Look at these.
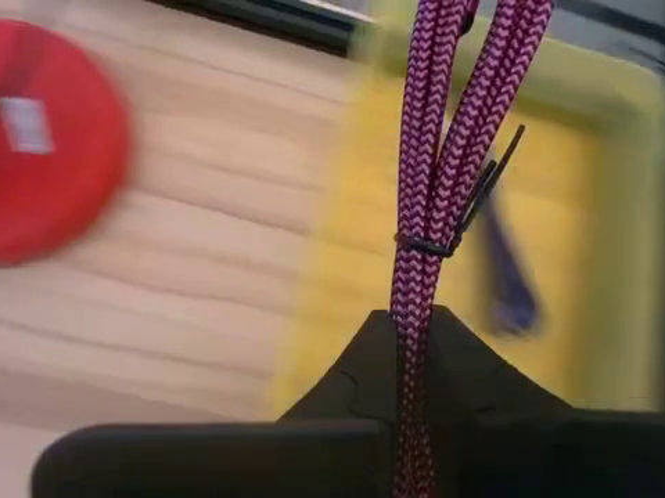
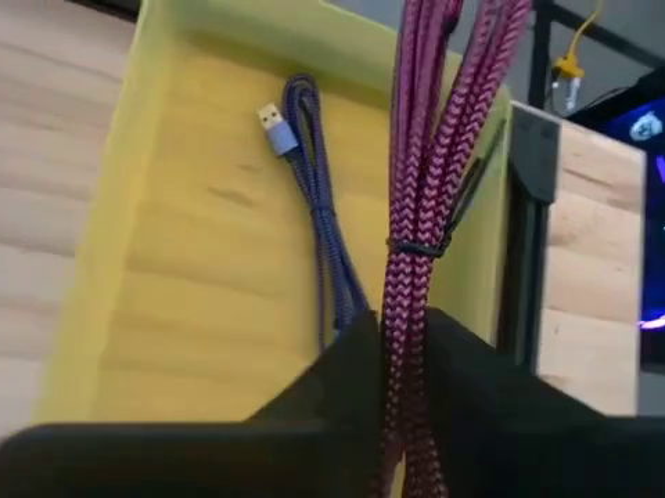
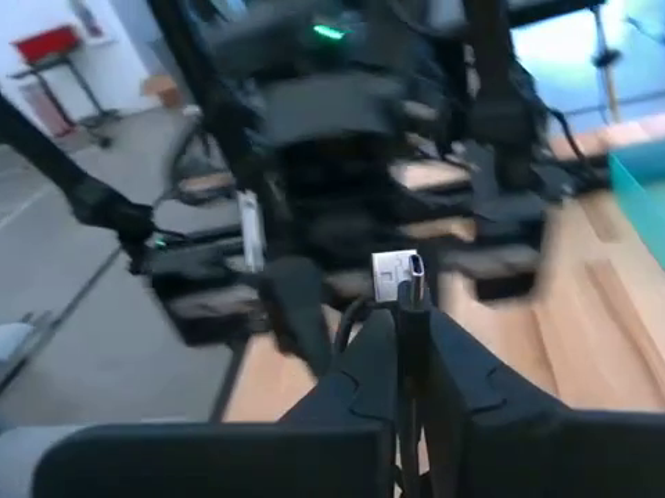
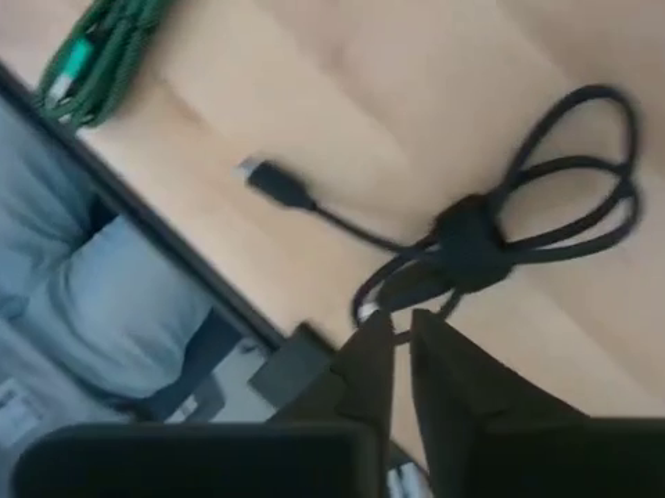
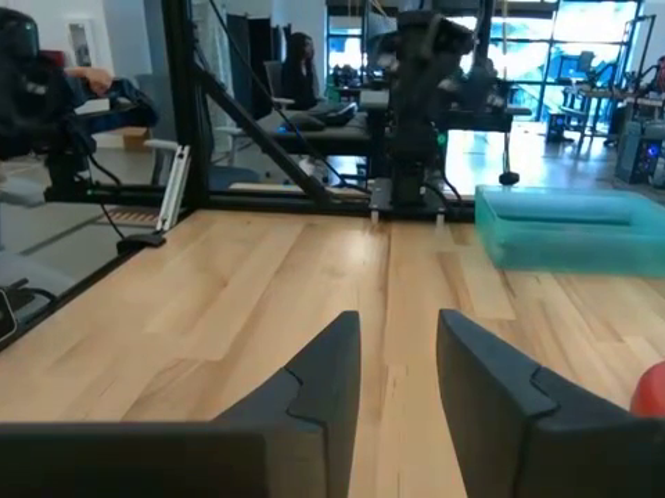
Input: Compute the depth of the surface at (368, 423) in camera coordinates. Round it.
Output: About 32 centimetres from the camera.
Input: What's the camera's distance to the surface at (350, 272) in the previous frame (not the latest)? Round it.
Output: I'd estimate 17 centimetres.
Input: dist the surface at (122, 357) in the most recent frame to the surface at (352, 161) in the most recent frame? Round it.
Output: 96 centimetres
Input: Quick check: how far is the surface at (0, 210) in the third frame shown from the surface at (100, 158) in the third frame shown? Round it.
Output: Straight line: 95 centimetres.
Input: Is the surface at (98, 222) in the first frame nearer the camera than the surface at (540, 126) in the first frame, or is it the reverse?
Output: The surface at (98, 222) in the first frame is nearer the lens.
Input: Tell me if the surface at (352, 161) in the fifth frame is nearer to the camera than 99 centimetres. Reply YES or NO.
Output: NO
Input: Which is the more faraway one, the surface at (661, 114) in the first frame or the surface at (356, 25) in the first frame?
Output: It would be the surface at (356, 25) in the first frame.
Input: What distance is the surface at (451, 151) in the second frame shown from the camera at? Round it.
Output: I'd estimate 9 centimetres.
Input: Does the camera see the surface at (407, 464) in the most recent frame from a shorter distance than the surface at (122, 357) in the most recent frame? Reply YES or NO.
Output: YES
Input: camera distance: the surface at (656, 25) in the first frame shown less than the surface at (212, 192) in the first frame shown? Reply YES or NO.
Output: NO
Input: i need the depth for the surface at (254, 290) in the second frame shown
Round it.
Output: Somewhere near 26 centimetres.
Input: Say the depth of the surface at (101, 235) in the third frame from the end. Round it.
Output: I'd say 309 centimetres.
